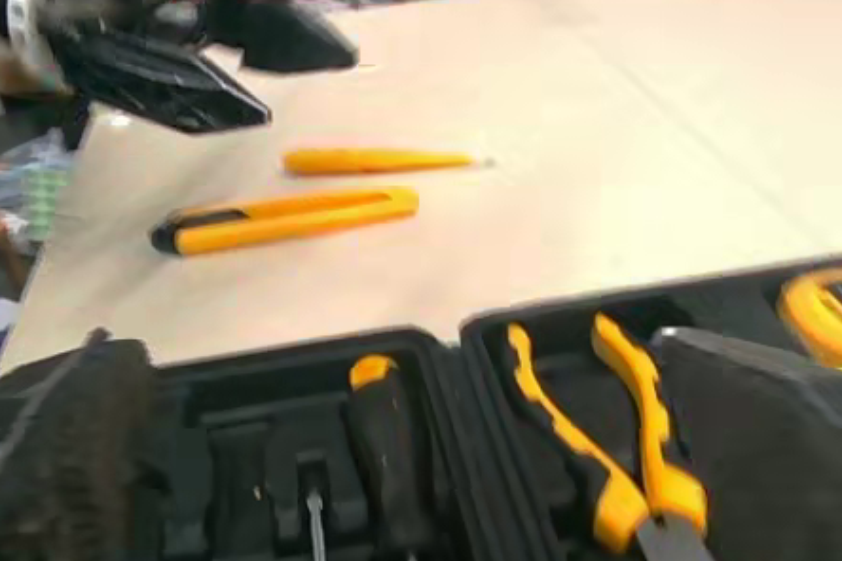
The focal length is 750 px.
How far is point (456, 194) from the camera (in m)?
0.414
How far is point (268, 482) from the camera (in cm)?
24.7
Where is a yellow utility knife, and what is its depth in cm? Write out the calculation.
Location: (285, 218)
Edge pixels: (152, 240), (418, 197)
Span in pixels = sqrt((418 - 152)**2 + (240 - 197)**2) = 269 px
Real span ~ 14.1 cm
Depth = focal length * real span / span in pixels = 750 * 14.1 / 269 = 39.3 cm
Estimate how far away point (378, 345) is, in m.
0.279
